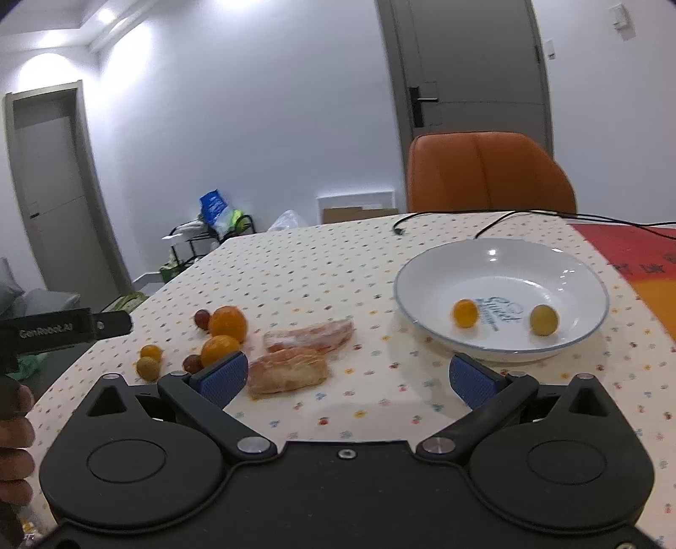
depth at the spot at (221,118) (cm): 171.7
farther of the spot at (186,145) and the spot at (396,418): spot at (186,145)
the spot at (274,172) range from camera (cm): 181.8
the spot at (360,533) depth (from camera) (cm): 3.5
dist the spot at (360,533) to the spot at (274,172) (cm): 196.4
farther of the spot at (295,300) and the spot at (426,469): spot at (295,300)
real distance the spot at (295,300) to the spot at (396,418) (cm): 21.1
